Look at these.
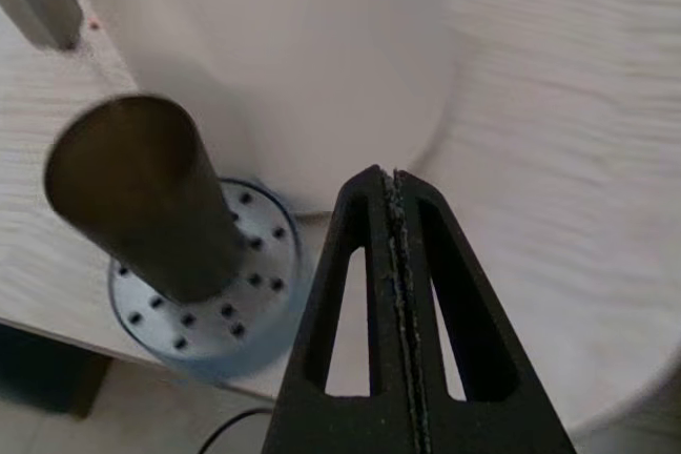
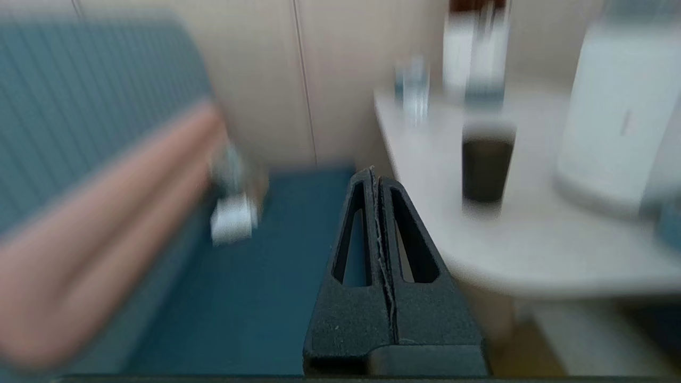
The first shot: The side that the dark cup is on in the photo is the left.
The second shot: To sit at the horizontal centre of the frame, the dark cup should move left.
